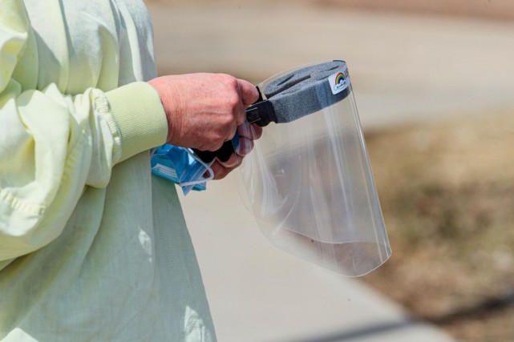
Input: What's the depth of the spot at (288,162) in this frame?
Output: 1.47 metres
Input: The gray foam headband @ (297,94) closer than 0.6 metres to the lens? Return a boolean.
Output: false
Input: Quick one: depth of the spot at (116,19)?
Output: 1.29 metres
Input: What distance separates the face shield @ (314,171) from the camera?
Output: 1.45 metres
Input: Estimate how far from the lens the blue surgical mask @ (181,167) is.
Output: 1.42 metres
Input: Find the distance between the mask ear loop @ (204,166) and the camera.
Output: 1.43 metres
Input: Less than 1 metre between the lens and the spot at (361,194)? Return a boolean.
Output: false
